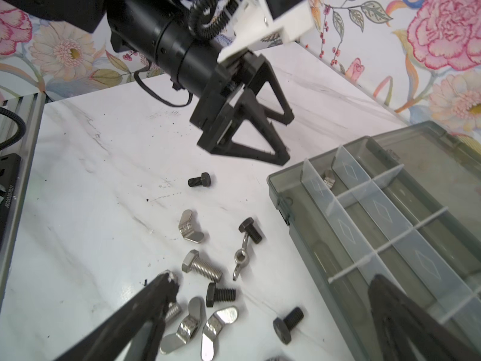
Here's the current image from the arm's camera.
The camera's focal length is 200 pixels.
**Question:** Say whether the arm needs to shift left or right to align with the black screw @ (284, 326).
**Answer:** Right.

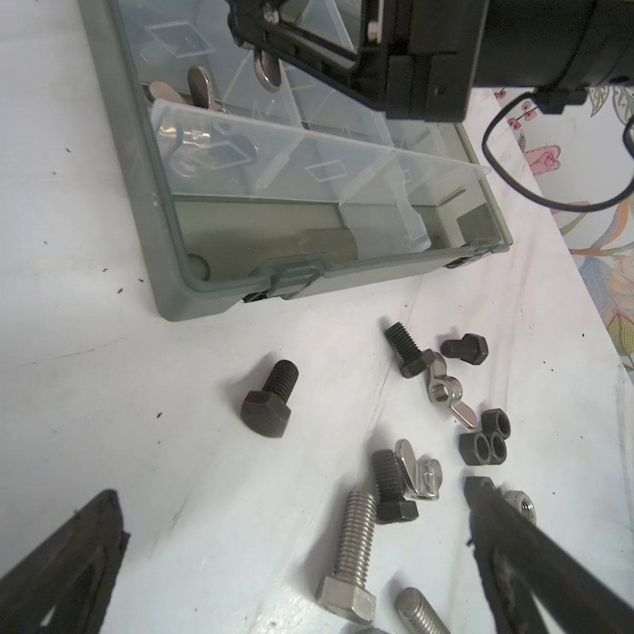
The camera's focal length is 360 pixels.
**Question:** Say whether the arm needs to shift left or right to align with the black screw @ (266, 412).
**Answer:** Left.

